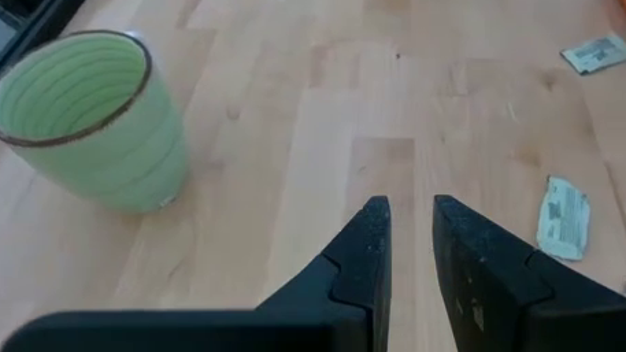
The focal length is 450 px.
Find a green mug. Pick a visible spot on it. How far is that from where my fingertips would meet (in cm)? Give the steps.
Where the fingertips would meet: pixel (407, 209), depth ≈ 11.0 cm
Green mug: pixel (81, 111), depth ≈ 28.9 cm
Ahead = object depth - fingertip depth = 28.9 - 11.0 = 17.9 cm
Right of the fingertips ≈ -19.7 cm
Down from the fingertips ≈ -3.2 cm
Total distance = sqrt(ahead^2 + right^2 + down^2) = sqrt(17.9^2 + (-19.7)^2 + (-3.2)^2) = 26.8 cm
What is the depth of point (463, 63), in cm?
39.1
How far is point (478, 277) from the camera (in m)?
0.074
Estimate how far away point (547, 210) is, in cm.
29.9
